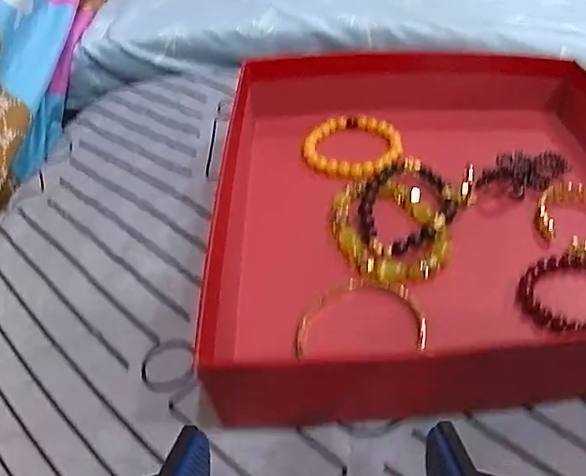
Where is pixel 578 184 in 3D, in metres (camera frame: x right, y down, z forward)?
(0.181, -0.039, 0.291)

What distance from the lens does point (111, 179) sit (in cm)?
33.6

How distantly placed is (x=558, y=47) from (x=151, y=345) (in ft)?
1.346

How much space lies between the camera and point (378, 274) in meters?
0.242

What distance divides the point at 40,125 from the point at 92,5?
180 millimetres

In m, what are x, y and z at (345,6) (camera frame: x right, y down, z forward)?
(0.047, -0.220, 0.451)

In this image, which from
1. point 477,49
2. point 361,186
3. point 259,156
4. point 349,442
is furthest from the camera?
point 477,49

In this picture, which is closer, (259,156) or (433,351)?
(433,351)

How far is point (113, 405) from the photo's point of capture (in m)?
0.208

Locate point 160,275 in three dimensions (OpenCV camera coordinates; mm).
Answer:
(-69, 19, 264)

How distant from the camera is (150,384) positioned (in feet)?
0.703

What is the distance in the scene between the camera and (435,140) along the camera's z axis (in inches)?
13.04

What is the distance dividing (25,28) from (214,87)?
19.0 centimetres

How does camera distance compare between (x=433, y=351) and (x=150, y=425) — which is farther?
(x=150, y=425)

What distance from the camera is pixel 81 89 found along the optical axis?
47.5cm

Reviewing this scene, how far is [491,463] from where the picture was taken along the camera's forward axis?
17.4cm

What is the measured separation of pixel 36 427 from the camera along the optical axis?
200mm

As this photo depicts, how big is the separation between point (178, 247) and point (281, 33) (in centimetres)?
24.3

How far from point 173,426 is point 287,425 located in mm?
48

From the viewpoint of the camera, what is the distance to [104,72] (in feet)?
1.528

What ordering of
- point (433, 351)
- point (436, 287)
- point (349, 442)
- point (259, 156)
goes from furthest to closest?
point (259, 156)
point (436, 287)
point (349, 442)
point (433, 351)

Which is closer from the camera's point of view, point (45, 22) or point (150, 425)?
point (150, 425)

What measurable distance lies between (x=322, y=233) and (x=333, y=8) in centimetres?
27.4
